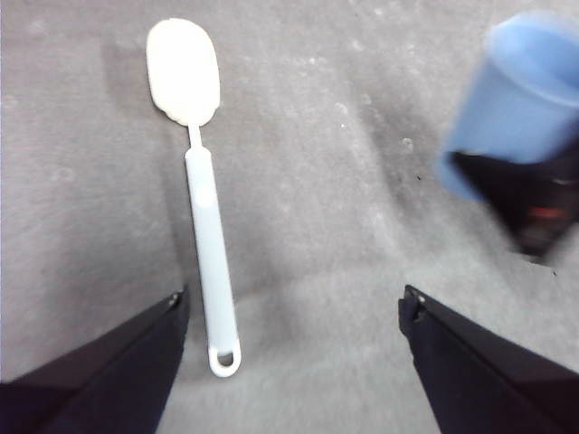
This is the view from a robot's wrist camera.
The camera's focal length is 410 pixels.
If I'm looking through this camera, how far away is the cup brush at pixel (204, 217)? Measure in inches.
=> Roughly 11.3 in from the viewpoint.
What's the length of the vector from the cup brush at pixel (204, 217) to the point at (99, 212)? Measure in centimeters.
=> They're about 7.1 cm apart.
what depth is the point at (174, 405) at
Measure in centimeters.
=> Its depth is about 24.5 cm.
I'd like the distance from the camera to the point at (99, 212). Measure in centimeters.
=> Roughly 28.6 cm from the viewpoint.
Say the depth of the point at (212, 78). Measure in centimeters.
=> The point at (212, 78) sits about 32.5 cm away.
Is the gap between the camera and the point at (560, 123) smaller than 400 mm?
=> Yes
